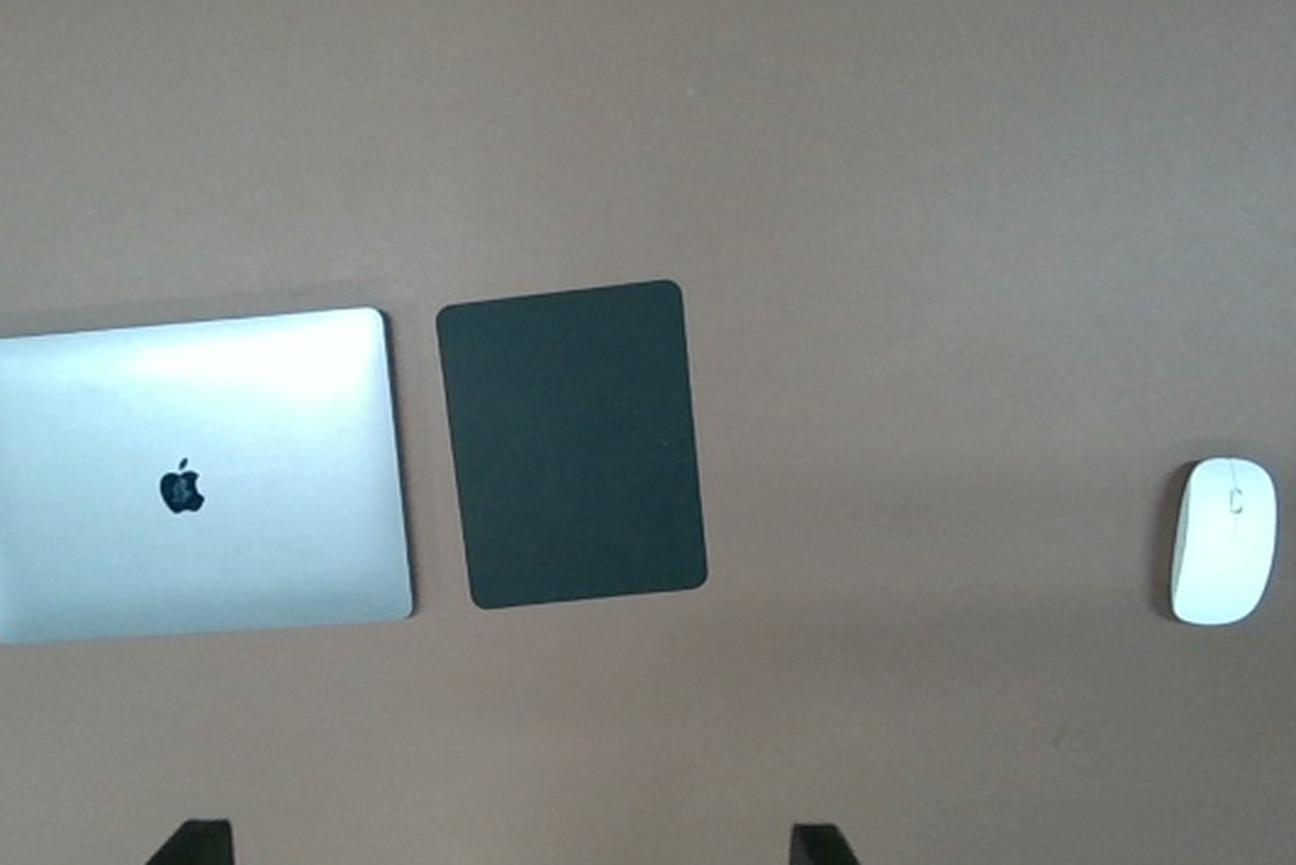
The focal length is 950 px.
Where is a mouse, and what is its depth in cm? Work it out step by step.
Location: (1224, 539)
Endpoints: (1213, 625), (1237, 458)
Size in the image = sqrt((1237 - 1213)**2 + (625 - 458)**2) = 169 px
Actual size ~ 11.3 cm
Depth = focal length * actual size / size in the image = 950 * 11.3 / 169 = 63.5 cm
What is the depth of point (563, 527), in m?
0.649
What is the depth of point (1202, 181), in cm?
60.6
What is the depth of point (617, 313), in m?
0.626
